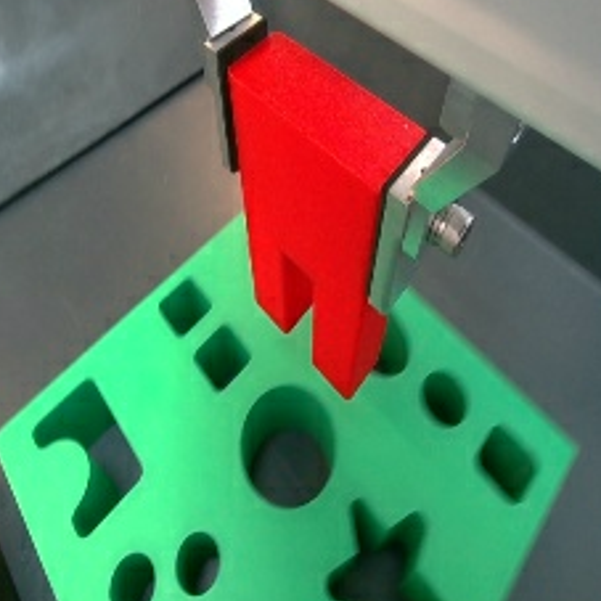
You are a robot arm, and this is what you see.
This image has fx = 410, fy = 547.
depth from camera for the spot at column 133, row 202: About 377 millimeters.
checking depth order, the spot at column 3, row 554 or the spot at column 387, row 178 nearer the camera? The spot at column 387, row 178.
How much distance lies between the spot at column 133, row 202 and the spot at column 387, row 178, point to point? About 324 millimeters.
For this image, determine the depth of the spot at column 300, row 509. About 214 millimeters.
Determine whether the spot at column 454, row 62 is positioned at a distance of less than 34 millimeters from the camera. No.
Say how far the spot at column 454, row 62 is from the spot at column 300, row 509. About 183 millimeters.
